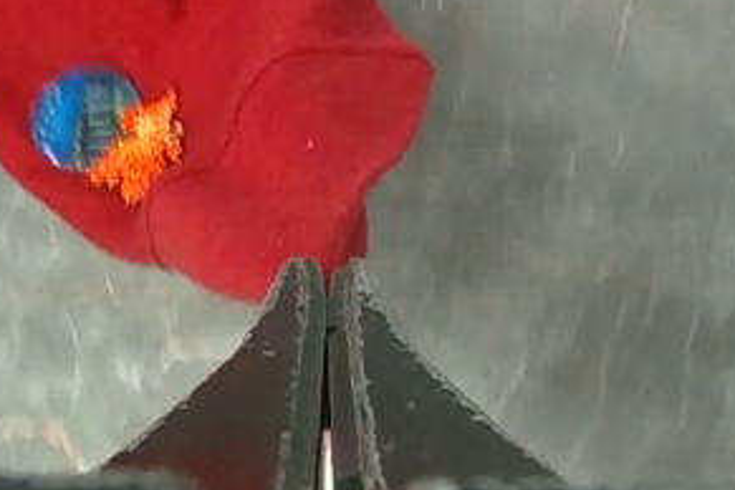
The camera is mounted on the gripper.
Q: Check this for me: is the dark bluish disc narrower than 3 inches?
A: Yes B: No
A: A
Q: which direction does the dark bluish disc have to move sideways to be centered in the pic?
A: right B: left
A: A
